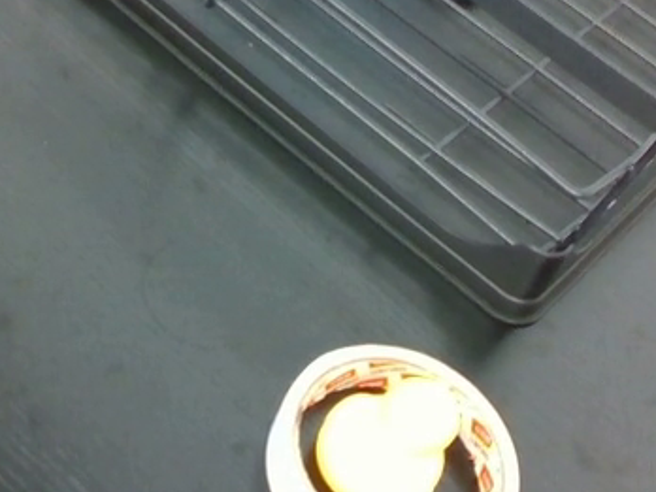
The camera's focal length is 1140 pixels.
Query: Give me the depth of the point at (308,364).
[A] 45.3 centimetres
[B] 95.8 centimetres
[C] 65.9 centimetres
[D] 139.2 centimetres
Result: A
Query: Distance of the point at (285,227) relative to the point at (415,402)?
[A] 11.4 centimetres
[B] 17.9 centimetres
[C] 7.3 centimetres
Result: A
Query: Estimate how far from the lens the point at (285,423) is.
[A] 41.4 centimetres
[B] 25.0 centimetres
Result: A
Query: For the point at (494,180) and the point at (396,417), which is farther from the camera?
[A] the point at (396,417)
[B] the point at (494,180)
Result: B
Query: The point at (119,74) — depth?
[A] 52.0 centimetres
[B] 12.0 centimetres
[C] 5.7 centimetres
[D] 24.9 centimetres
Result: A
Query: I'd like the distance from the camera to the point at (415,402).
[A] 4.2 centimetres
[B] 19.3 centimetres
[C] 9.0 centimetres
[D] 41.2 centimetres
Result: D
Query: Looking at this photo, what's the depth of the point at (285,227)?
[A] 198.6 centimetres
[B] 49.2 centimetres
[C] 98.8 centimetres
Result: B
